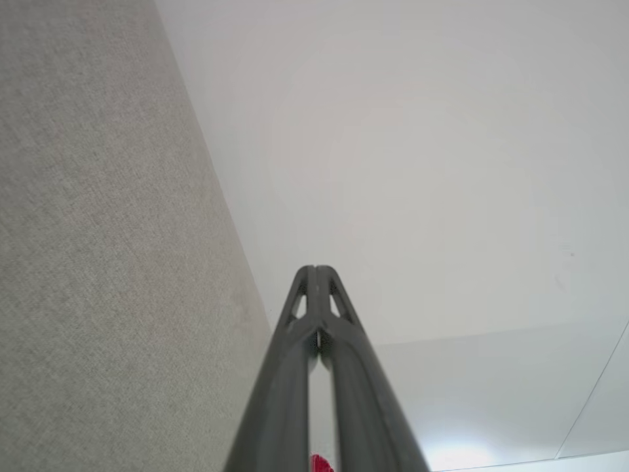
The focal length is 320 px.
How far into the scene is point 104,123, counting from the camera? Use meters. Round it. Answer: It's 0.20 m away.
Is point 586,307 or is point 576,46 the farther one from the camera? Answer: That's point 586,307.
Tell me which of point 71,209 and point 470,75 is more distant from the lens. Answer: The farther one is point 470,75.
Given point 50,354 and point 496,68, return the one closer to the camera. Answer: Point 50,354 is closer to the camera.
Any idea how far point 496,68 is from point 71,209? Use meters. Round it. Answer: ~0.54 m
